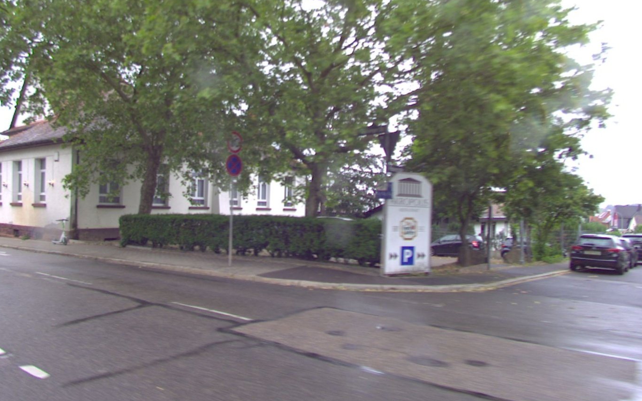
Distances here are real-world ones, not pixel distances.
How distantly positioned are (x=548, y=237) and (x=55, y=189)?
24.5 m

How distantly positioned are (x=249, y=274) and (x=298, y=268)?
1674 mm

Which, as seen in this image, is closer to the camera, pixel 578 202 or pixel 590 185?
pixel 590 185

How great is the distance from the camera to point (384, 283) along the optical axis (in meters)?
10.9

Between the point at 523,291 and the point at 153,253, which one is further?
the point at 153,253

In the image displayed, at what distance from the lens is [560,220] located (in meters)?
23.8

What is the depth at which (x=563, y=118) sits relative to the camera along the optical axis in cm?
994

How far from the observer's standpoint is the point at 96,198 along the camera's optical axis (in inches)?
893

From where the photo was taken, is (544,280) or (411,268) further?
(544,280)

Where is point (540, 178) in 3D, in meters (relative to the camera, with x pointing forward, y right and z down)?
(14.32, 6.27, -0.60)

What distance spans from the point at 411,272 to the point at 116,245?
1298cm

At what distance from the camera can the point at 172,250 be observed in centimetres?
1848

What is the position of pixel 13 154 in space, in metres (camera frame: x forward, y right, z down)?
(25.42, -17.87, -2.64)

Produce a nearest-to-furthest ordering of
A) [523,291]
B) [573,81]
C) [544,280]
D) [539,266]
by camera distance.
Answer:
[573,81], [523,291], [544,280], [539,266]

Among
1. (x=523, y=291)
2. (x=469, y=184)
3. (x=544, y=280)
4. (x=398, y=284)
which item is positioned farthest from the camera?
(x=544, y=280)

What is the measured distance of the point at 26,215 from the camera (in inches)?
959

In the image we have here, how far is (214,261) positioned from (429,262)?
6531mm

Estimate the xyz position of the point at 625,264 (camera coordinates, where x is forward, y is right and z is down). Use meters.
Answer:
(18.66, 11.14, 2.31)

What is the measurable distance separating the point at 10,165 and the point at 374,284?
24.9m

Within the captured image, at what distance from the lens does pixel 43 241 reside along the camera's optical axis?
906 inches

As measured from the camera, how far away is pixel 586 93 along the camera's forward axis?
9.98 m

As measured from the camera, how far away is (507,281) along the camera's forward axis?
45.7 ft

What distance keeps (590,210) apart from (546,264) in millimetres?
3729
